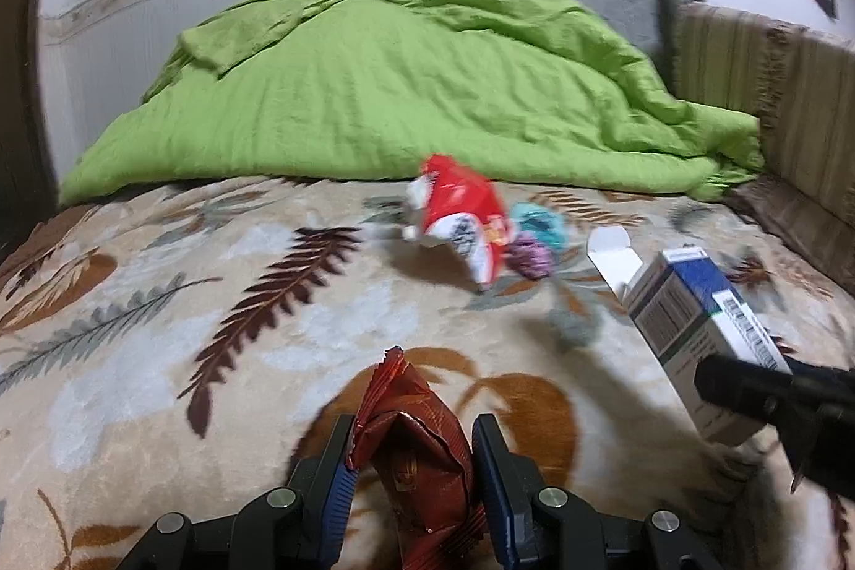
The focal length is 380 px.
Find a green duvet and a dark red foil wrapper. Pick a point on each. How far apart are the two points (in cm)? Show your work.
Green duvet: at (343, 72), depth ≈ 44.1 cm
Dark red foil wrapper: at (411, 438), depth ≈ 9.5 cm
Gap across the image ≈ 39.9 cm
Depth gap = 44.1 - 9.5 = 34.6 cm
Straight-line distance = √(gap across the image² + depth gap²) = √(39.9² + 34.6²) = 52.8 cm
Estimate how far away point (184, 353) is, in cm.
18.0
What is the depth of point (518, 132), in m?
0.488
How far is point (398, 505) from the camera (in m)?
0.097
